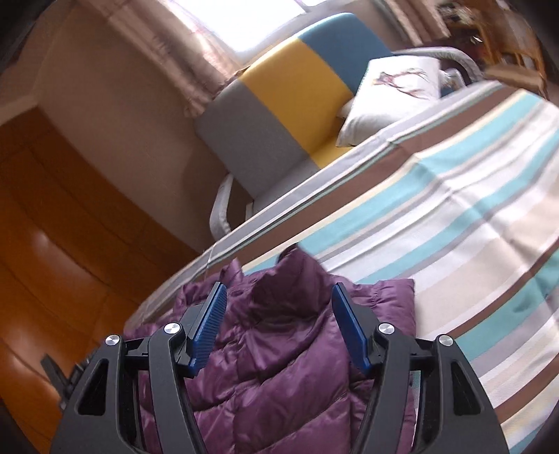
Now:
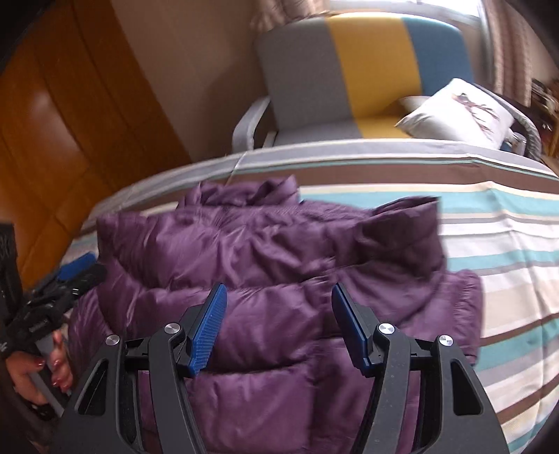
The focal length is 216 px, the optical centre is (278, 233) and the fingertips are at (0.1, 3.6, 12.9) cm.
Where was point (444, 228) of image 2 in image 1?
[373, 239]
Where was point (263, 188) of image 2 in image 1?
[221, 275]
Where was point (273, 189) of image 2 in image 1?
[226, 274]
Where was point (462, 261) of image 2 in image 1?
[394, 266]
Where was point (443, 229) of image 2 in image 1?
[371, 241]
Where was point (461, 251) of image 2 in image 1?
[393, 255]
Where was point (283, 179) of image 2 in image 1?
[231, 262]
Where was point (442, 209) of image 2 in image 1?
[369, 219]
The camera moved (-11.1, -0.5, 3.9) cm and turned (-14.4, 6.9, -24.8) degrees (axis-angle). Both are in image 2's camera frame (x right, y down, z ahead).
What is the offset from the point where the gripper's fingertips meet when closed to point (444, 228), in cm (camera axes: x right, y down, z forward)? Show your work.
In image 1: (373, 239)
Lens distortion: too large to triangulate
Depth ~ 18.8 cm
Right of the camera ~ 18.6 cm
Down from the camera ~ -0.5 cm
Offset = (right, down, depth) - fingertips = (18.6, -0.5, 18.8) - (0.1, 3.6, 12.9) = (18.5, -4.1, 5.9) cm
Between the fingers? no
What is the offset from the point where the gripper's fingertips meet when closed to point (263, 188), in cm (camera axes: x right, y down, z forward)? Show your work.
In image 1: (221, 275)
Lens distortion: small
With the camera's turn undone = (221, 275) rotated by (14.4, -6.9, 24.8) degrees = (192, 188)
Disparity in x = 192 - 263 = -71 px
Pixels from centre = 192 - 278 = -86 px
Depth = (focal length * move right - pixels from centre * move ahead) / disparity = (216 * (-11.1) - (-86) * 3.9) / (-71) = (-2397.6 - (-335.4)) / (-71) = -2062.2 / (-71) = 29.0 cm
Right of the camera ~ -2.0 cm
Down from the camera ~ -6.2 cm
Offset = (right, down, depth) - fingertips = (-2.0, -6.2, 29.0) - (0.1, 3.6, 12.9) = (-2.1, -9.8, 16.1) cm
Between the fingers? no
